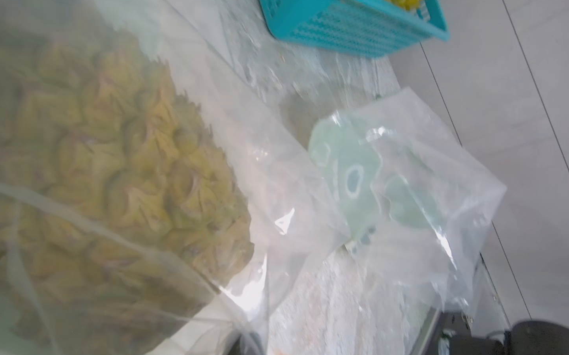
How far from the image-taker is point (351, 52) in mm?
442

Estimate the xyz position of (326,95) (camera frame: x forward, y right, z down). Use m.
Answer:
(0.386, 0.054, -0.106)

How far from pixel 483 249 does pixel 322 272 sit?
53.7cm

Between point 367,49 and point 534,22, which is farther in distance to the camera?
point 534,22

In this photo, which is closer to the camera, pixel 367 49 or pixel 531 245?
pixel 367 49

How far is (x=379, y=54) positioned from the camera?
48.5 centimetres

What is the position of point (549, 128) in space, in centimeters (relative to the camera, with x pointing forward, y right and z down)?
(53.5, 45.1, -7.8)

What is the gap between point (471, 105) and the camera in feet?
1.909

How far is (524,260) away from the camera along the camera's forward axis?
24.32 inches

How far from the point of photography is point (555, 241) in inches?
22.85

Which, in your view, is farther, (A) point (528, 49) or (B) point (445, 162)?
(A) point (528, 49)

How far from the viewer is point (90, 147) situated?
119mm

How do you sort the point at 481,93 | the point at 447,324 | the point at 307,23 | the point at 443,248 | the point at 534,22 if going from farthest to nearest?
the point at 481,93, the point at 534,22, the point at 447,324, the point at 307,23, the point at 443,248

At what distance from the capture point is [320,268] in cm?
29.0

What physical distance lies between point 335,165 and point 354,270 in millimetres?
127

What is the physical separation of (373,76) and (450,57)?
0.179 meters

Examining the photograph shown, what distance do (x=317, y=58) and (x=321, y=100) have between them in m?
0.063

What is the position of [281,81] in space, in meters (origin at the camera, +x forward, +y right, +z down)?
(0.324, -0.007, -0.106)

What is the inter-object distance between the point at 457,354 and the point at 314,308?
254 millimetres

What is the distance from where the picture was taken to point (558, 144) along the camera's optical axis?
1.756ft

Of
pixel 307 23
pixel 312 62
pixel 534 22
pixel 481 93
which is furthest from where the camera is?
pixel 481 93

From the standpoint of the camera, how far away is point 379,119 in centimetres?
28.4
